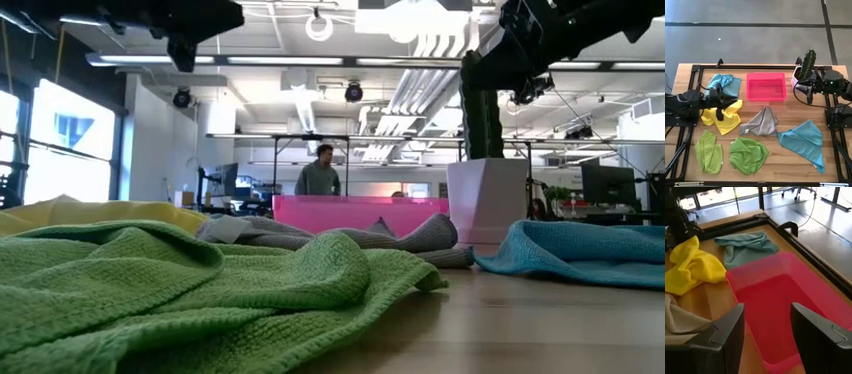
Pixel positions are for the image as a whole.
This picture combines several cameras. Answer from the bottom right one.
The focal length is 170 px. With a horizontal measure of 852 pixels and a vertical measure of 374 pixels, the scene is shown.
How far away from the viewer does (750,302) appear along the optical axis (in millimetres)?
431

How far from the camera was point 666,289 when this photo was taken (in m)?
0.478

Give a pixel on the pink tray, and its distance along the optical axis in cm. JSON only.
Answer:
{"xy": [774, 304], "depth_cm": 41.9}

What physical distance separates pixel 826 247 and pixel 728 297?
2.155m

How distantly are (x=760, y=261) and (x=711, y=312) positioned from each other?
0.600 ft

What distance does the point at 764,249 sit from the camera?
0.583 metres

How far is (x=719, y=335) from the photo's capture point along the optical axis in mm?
64

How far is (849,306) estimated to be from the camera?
37.2 centimetres

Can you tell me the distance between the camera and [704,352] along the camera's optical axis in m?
0.041

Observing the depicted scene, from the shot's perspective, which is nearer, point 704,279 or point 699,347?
point 699,347

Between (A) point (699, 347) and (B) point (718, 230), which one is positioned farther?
(B) point (718, 230)

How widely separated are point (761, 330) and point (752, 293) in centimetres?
11.4

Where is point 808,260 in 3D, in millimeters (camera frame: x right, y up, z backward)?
(154, 60, -527)

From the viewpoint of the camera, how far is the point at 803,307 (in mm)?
97

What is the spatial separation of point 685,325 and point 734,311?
348 mm

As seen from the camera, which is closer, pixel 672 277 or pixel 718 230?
pixel 672 277

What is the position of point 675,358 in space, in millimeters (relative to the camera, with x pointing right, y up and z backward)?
(-18, -17, -35)

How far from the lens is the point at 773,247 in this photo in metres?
0.579
